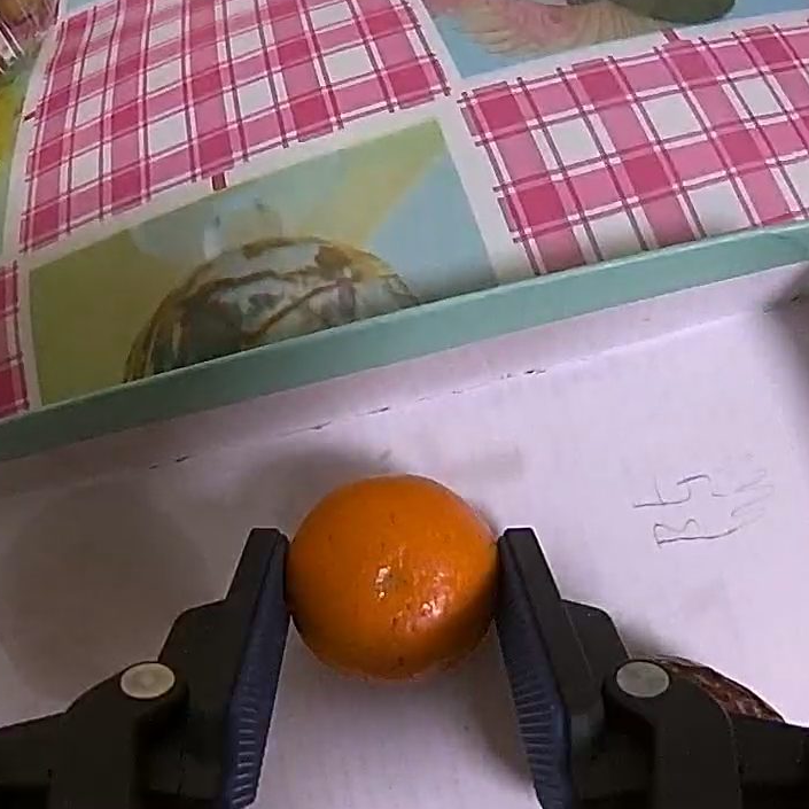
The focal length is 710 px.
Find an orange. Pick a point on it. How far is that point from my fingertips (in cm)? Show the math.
Where the fingertips would meet: at (391, 562), depth: about 12.9 cm
Orange: at (390, 566), depth: about 10.3 cm
Forward = object depth - fingertip depth = 10.3 - 12.9 = -2.6 cm
Right of the fingertips: about 0.0 cm
Down from the fingertips: about -0.7 cm
Total distance = sqrt(forward^2 + right^2 + down^2) = sqrt((-2.6)^2 + 0.0^2 + (-0.7)^2) = 2.7 cm
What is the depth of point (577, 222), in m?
0.148
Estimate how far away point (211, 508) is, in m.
0.142
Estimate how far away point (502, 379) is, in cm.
14.1
